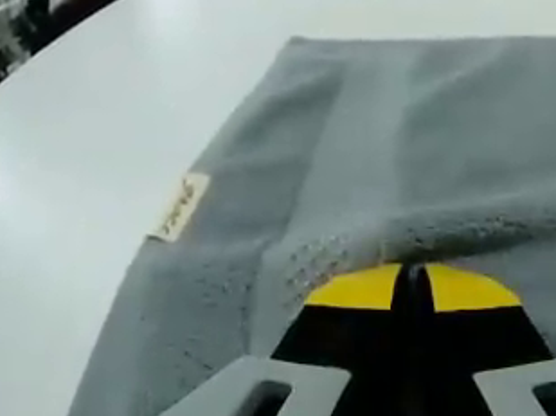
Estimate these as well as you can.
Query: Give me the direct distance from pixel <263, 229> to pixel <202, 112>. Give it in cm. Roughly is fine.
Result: Just about 11 cm.
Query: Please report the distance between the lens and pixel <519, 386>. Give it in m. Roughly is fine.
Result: About 0.06 m.
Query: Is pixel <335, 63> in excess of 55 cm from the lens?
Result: no
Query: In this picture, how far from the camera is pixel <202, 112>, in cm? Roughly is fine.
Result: Depth: 24 cm.
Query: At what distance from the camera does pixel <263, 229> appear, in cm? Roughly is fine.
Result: That's 16 cm.
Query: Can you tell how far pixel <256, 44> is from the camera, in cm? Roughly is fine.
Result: Roughly 31 cm.
